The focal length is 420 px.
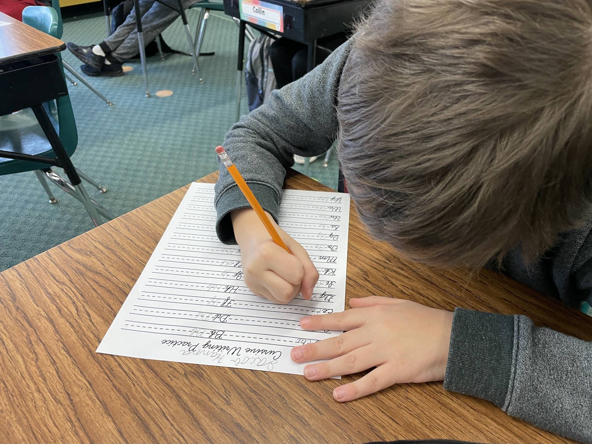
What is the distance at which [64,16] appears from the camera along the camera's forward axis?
372cm

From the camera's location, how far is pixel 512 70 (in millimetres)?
310

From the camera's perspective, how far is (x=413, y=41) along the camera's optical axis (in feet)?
1.15

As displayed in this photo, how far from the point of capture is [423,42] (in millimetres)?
346

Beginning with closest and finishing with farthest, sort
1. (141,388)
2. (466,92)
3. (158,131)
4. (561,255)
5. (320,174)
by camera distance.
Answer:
(466,92), (141,388), (561,255), (320,174), (158,131)

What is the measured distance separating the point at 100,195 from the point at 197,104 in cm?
98

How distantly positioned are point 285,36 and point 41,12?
0.77 metres

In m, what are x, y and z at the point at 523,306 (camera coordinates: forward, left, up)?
(0.49, -0.27, -0.10)

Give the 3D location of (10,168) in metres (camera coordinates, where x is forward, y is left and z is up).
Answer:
(1.06, 0.73, 0.14)

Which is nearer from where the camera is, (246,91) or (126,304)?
(126,304)

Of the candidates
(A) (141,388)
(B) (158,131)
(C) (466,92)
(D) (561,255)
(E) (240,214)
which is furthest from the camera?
(B) (158,131)

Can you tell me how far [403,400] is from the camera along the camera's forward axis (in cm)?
40

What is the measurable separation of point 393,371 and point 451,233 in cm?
15

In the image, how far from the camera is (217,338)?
18.0 inches

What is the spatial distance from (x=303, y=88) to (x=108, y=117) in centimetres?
196

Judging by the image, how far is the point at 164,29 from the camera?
314 centimetres

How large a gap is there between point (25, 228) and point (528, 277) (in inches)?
65.1

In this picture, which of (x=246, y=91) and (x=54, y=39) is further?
(x=246, y=91)

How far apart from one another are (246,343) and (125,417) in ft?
0.44

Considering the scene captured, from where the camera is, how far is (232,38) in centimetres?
346

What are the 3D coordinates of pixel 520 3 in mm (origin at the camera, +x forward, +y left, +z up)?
(323, -175, 170)

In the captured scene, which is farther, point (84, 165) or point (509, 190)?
point (84, 165)

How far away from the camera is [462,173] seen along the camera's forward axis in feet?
1.06
